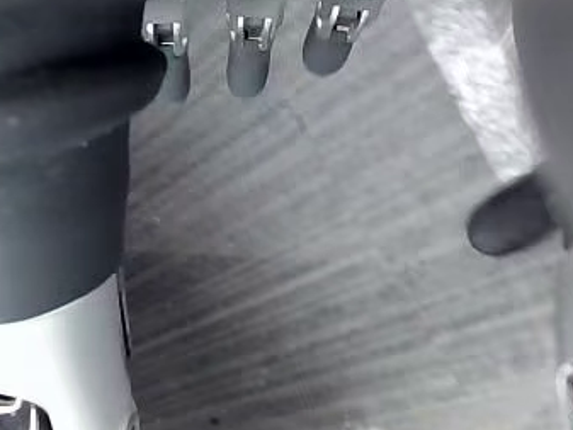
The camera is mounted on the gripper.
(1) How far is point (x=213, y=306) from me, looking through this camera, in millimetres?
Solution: 816 millimetres
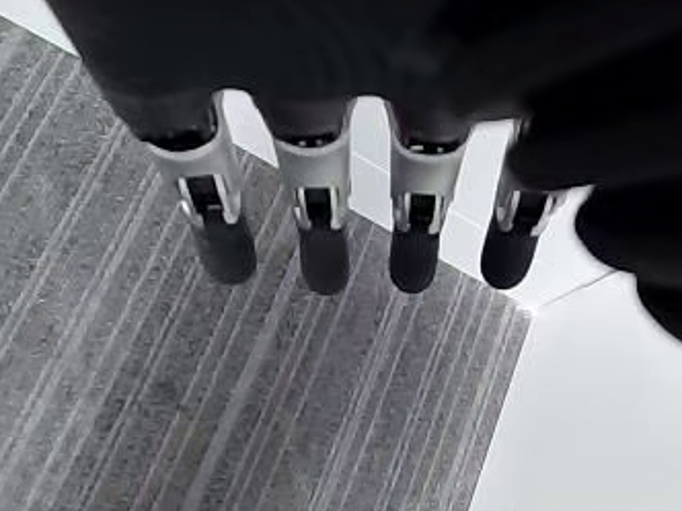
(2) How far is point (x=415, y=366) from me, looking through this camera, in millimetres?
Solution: 639 millimetres
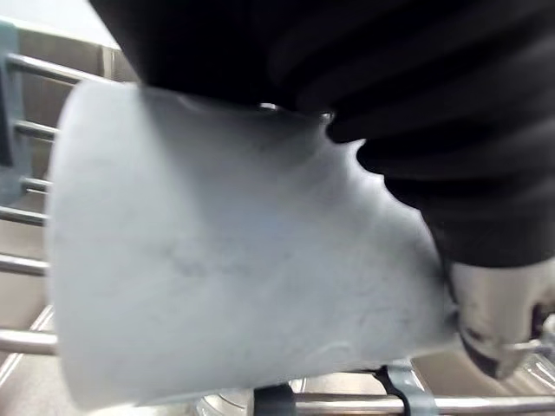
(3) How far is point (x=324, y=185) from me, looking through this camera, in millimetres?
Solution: 78 millimetres
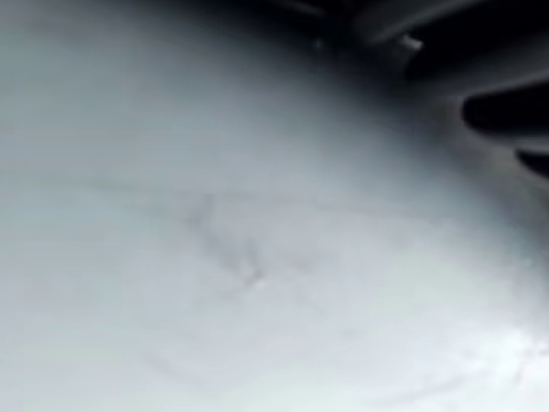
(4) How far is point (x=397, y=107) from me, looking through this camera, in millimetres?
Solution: 69 millimetres
